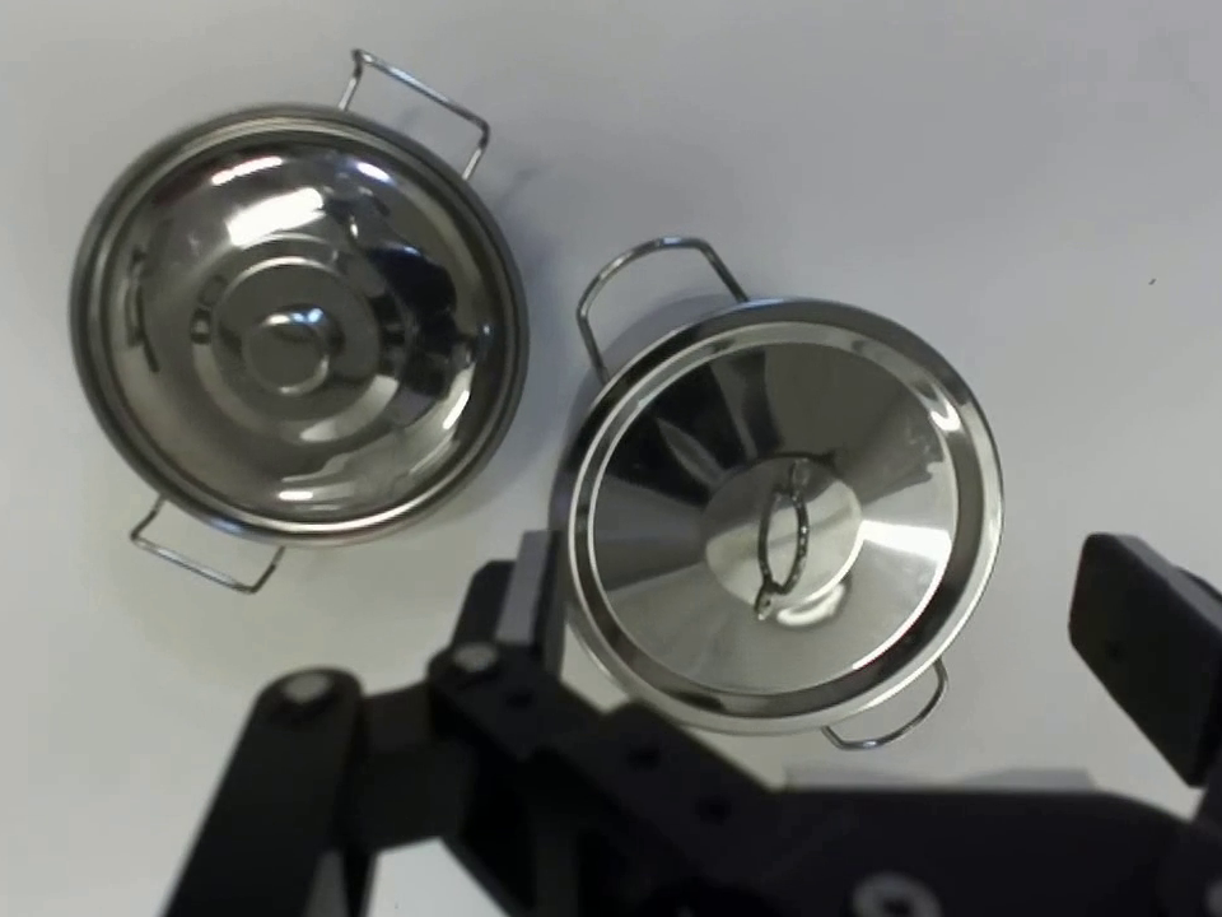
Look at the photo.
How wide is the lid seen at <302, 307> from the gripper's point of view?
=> Roughly 10.2 centimeters
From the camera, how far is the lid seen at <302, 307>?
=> Roughly 20.8 centimeters
